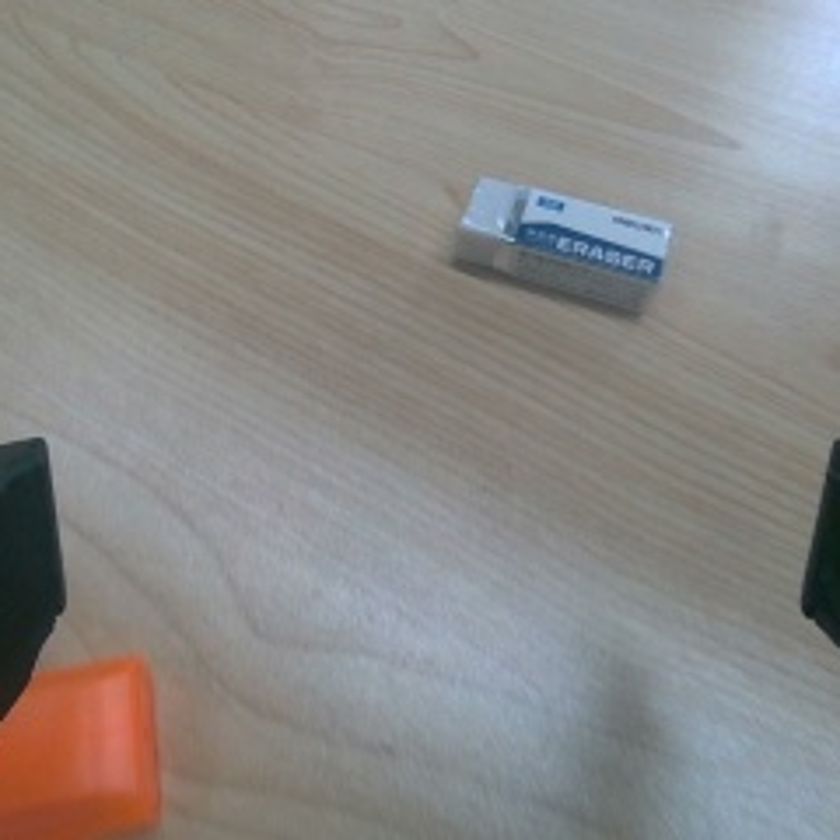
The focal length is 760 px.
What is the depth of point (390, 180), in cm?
18.3
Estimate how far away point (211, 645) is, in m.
0.129
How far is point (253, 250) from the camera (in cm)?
17.2
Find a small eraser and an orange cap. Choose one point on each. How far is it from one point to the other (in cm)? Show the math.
Small eraser: pixel (582, 250), depth ≈ 15.7 cm
Orange cap: pixel (61, 778), depth ≈ 10.6 cm
Offset in the image plane ≈ 12.2 cm
Depth offset = 15.7 − 10.6 = 5.1 cm
Distance = √(offset in the image plane² + depth offset²) = √(12.2² + 5.1²) = 13.2 cm
